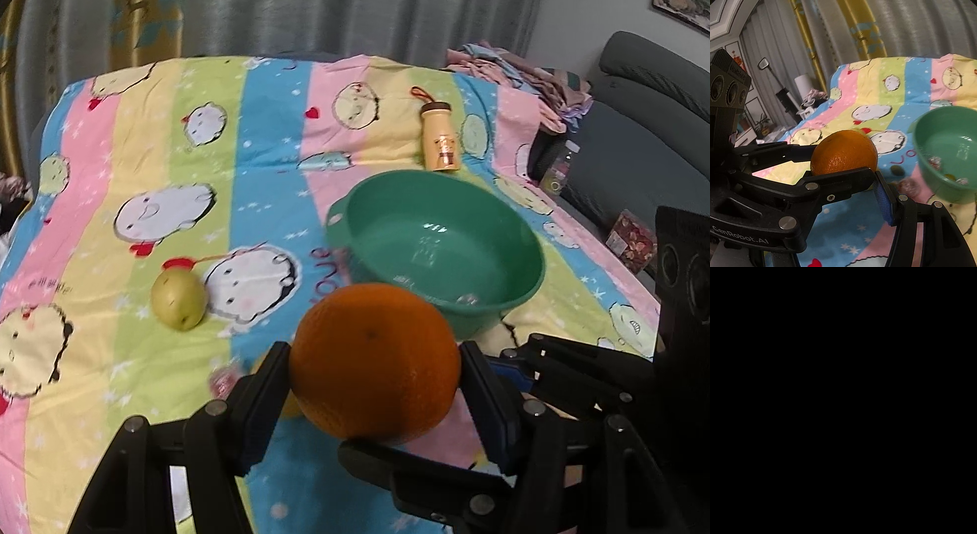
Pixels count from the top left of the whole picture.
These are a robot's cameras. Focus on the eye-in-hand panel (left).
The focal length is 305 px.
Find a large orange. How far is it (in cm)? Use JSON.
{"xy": [373, 363], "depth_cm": 9.1}
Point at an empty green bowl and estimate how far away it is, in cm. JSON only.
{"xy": [476, 323], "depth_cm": 24.0}
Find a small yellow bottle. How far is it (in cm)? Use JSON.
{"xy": [441, 137], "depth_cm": 53.0}
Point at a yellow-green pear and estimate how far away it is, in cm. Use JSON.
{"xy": [178, 299], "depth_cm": 21.3}
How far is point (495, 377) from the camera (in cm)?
8.9
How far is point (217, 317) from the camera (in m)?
0.257
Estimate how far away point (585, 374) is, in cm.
10.9
